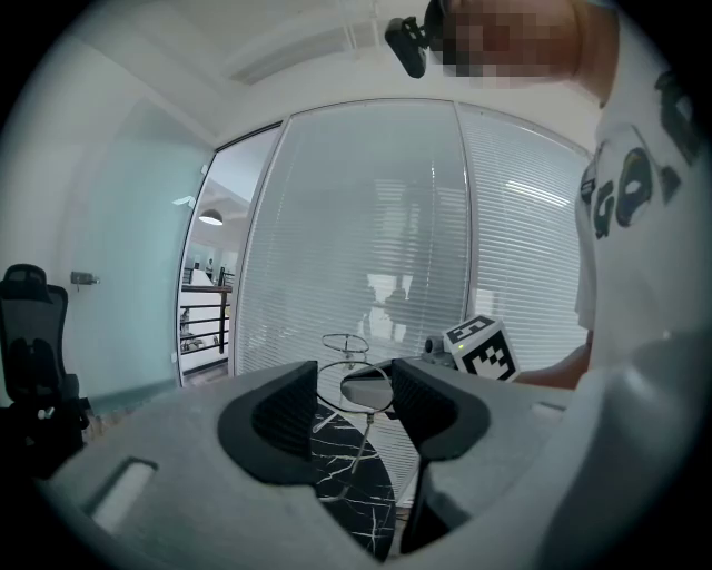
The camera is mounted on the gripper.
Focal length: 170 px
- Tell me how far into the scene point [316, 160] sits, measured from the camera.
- Approx. 0.778 m.
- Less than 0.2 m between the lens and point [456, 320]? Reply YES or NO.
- NO.
